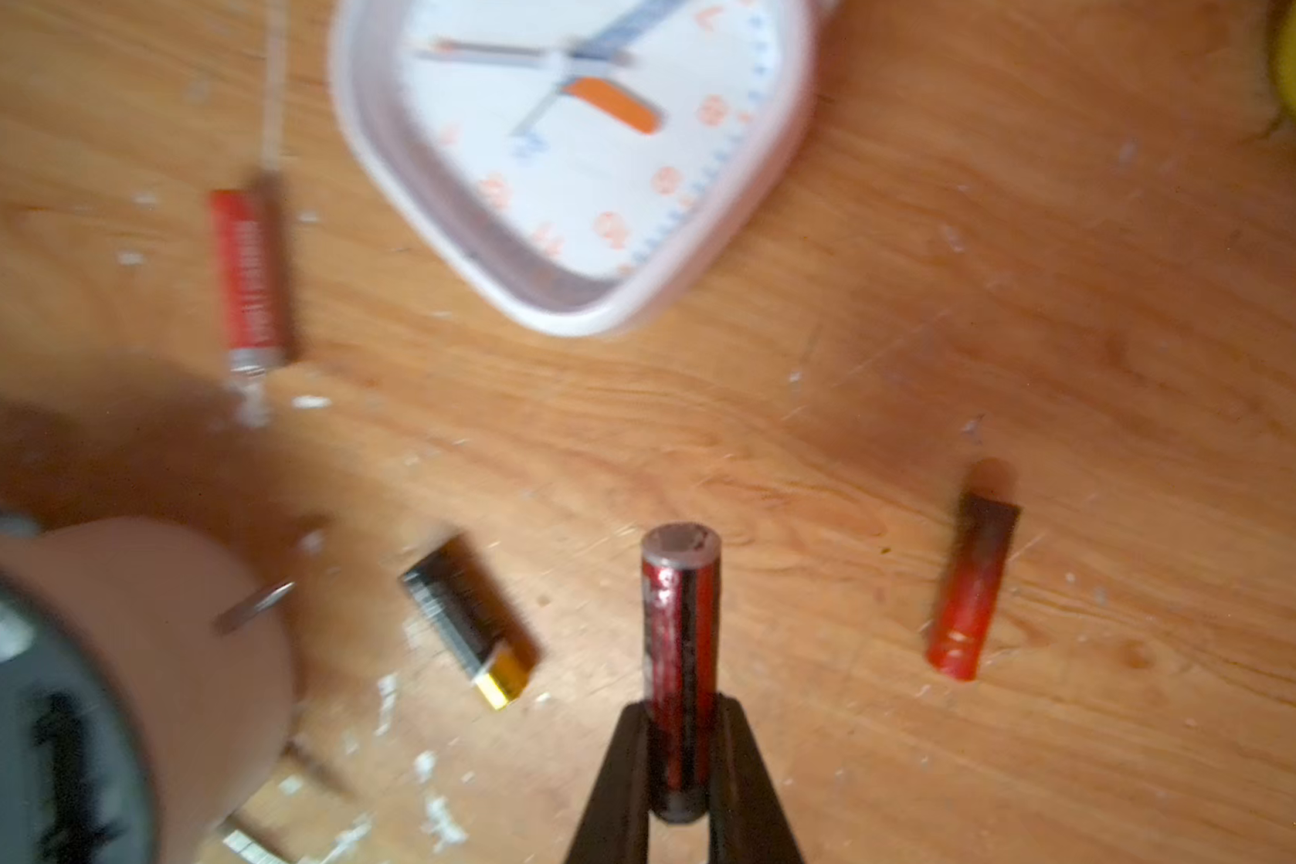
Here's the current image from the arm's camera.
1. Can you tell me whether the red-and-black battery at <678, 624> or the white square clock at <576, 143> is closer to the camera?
the red-and-black battery
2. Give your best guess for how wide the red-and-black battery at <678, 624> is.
approximately 1.2cm
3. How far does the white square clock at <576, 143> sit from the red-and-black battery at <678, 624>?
approximately 9.9cm
